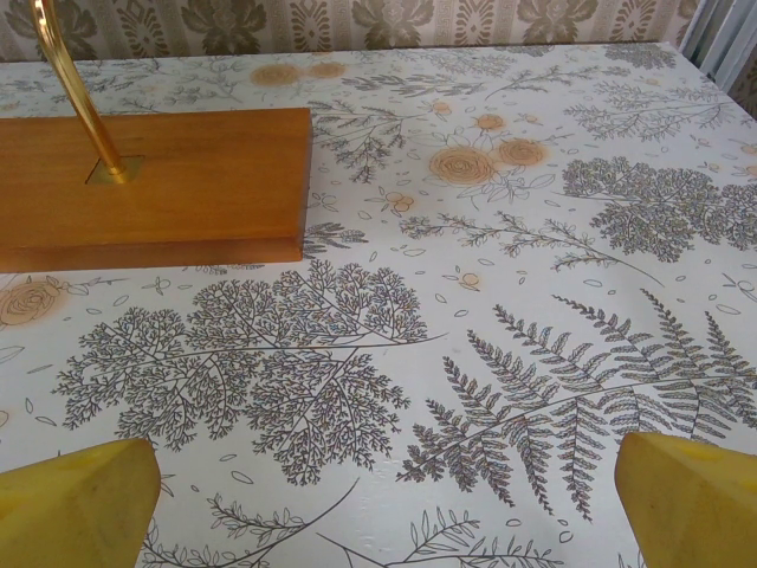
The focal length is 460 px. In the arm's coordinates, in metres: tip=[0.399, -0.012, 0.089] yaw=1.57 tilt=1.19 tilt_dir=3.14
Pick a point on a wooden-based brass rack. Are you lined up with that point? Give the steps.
Wooden-based brass rack: pixel (155, 191)
Going straight down, the gripper lands at: (389, 551)
Gap right in the picture ≈ -0.119 m
Gap up in the picture ≈ 0.166 m
Picture right, in the arm's axes = (cos(yaw), sin(yaw)) = (cos(1.57), sin(1.57)) = (0.001, 1.000)
Picture up, in the arm's axes = (-sin(yaw), cos(yaw)) = (-1.000, 0.001)
Move = gap right · picture right + gap up · picture up = -0.119 · (0.001, 1.000) + 0.166 · (-1.000, 0.001) = (-0.166, -0.119) m
Goal = tip + move = (0.399, -0.012) + (-0.166, -0.119) = (0.233, -0.131) m
Length of the move = √((-0.166)² + (-0.119)²) = 0.204 m
Lined up (within 0.02 m)? 0.204 ≥ 0.02, so no
